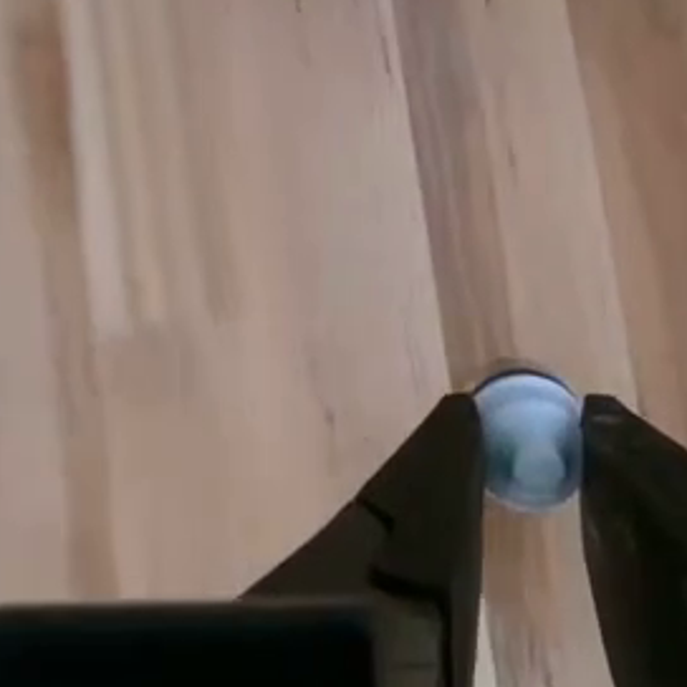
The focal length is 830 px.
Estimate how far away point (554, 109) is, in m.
0.207
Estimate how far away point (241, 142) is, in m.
0.211
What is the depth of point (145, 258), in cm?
20.9
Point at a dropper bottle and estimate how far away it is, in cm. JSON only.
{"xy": [521, 438], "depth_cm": 10.3}
